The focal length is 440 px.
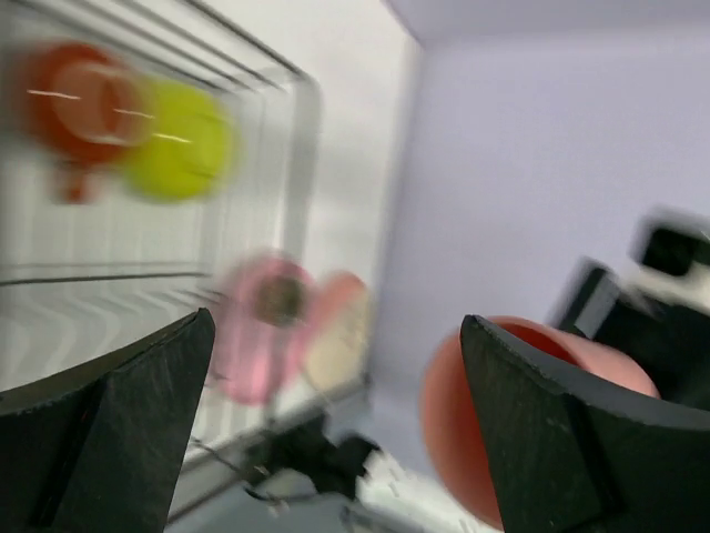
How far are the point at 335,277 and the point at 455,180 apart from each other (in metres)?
0.372

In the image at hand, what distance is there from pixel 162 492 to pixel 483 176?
2.811 feet

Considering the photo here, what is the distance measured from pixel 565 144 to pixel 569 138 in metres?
0.013

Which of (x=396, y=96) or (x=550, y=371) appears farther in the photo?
(x=396, y=96)

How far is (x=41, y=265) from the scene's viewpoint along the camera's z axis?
1.088 ft

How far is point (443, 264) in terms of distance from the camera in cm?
90.4

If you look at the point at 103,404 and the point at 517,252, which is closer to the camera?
the point at 103,404

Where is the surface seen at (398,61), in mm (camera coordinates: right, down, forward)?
(76, -346, 720)

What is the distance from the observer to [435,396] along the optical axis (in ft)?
0.718

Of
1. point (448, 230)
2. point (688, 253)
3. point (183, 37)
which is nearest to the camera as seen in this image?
point (688, 253)

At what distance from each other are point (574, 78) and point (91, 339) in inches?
34.03

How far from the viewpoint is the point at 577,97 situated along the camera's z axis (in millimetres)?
789

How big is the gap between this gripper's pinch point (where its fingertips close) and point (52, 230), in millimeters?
297

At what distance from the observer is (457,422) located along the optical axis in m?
0.218

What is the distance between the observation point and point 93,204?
0.355 meters

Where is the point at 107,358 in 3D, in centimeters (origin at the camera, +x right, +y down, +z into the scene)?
(-5.8, 2.1, 10.1)

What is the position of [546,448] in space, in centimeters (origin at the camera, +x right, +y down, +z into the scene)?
(3.7, 3.5, 8.4)

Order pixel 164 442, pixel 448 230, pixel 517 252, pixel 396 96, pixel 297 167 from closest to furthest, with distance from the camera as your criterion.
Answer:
1. pixel 164 442
2. pixel 297 167
3. pixel 396 96
4. pixel 517 252
5. pixel 448 230

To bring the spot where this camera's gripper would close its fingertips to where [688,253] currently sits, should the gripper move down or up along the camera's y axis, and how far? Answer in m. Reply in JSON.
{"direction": "up", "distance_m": 0.029}

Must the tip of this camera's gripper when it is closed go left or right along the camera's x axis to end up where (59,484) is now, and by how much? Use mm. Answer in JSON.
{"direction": "left", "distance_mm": 44}

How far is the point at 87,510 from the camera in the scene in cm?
8.1

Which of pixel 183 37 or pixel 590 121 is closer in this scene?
pixel 183 37

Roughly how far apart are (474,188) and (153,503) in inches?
33.72

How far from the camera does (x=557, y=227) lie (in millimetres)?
796

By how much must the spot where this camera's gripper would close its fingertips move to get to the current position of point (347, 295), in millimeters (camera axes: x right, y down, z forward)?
(-4, 27, 586)

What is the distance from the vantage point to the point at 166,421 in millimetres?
114

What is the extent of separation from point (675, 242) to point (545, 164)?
1.799 feet
